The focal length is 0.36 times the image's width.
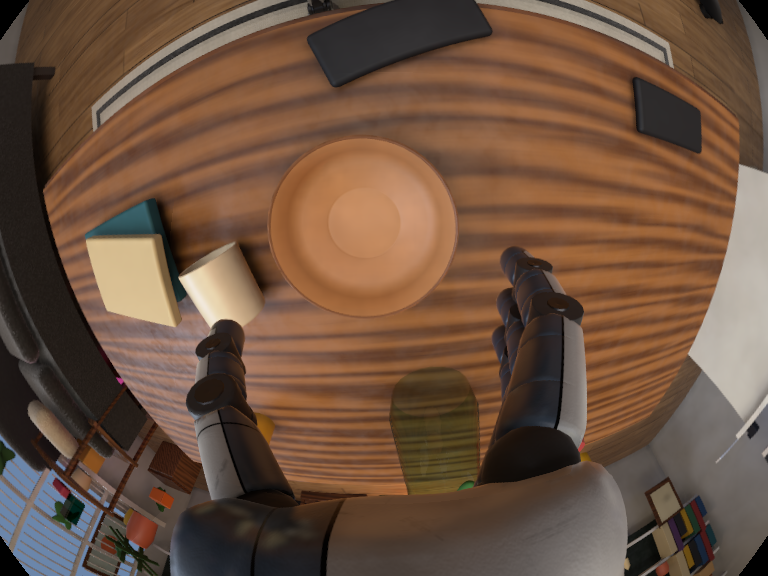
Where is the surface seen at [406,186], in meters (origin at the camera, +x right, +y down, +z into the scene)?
(0.025, -0.111, 0.286)

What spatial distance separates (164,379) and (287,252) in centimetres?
51.8

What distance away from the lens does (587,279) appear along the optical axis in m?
0.350

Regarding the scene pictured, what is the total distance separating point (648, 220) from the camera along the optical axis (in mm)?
297

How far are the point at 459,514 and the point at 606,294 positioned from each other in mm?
500

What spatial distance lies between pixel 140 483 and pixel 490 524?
3690mm

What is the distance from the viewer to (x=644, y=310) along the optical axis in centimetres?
37.8

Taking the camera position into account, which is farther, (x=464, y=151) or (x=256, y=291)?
(x=256, y=291)

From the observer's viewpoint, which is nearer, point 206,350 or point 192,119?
point 206,350

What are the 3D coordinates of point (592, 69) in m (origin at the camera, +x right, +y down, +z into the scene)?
(0.278, -0.291, 0.206)

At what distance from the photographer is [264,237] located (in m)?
0.330

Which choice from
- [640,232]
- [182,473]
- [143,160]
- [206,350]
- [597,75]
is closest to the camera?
[206,350]

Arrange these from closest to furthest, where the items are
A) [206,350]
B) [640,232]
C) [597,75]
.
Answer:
[206,350] < [597,75] < [640,232]

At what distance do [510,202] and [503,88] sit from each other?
14.3 centimetres

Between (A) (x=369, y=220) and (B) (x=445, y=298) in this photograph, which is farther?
(B) (x=445, y=298)

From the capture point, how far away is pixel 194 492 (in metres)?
2.280

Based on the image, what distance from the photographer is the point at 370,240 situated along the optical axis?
0.324 metres

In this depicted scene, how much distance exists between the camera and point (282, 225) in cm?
28.4

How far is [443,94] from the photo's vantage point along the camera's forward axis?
9.80 inches

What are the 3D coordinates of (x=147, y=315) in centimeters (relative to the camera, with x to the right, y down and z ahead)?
(-36.8, 4.3, 31.6)

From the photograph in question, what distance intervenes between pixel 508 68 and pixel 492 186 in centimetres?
15.3

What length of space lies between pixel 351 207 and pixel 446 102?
0.165 metres

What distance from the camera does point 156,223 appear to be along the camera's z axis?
28.6 cm
